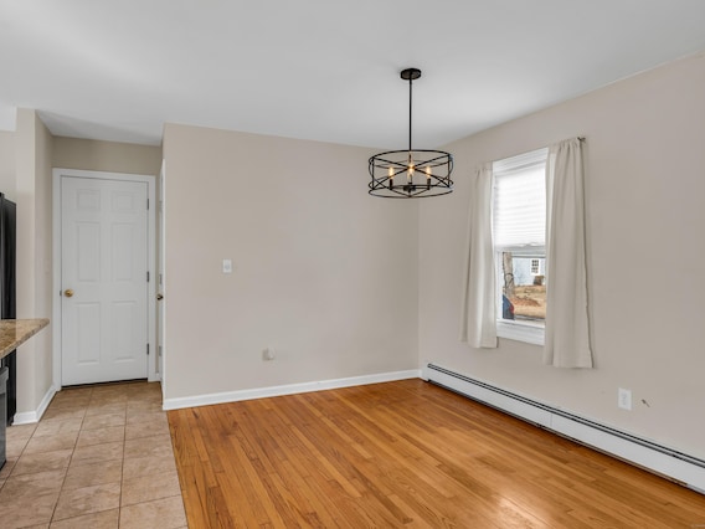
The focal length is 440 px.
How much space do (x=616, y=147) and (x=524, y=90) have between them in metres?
0.72

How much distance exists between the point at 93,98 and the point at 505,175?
11.0ft

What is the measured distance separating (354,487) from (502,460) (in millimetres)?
1032

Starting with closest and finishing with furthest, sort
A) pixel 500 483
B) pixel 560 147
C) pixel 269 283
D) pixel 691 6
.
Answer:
pixel 691 6
pixel 500 483
pixel 560 147
pixel 269 283

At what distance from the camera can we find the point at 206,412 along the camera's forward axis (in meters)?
3.74

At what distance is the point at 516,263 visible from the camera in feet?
12.8

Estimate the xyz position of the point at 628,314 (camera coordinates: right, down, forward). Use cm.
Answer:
(179, 33, 296)

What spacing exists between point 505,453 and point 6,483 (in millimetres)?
3063

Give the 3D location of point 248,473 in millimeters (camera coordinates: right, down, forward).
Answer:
(-633, 1274, 2687)

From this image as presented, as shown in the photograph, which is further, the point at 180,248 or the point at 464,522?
the point at 180,248

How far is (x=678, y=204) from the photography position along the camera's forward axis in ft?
8.88

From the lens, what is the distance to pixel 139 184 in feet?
14.9

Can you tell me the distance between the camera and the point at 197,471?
2.71 m

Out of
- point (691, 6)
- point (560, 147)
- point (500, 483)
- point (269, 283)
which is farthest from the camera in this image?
point (269, 283)

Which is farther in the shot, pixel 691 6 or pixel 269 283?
pixel 269 283

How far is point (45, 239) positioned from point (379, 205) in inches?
124

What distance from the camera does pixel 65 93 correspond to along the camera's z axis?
3126 mm

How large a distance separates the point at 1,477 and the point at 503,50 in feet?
12.6

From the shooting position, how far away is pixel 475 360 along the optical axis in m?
4.20

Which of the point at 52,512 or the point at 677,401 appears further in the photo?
the point at 677,401

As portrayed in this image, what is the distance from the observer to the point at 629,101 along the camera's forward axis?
2946mm

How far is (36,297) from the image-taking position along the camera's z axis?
11.5ft

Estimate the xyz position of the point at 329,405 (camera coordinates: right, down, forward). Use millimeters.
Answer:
(-209, 1262, 3976)
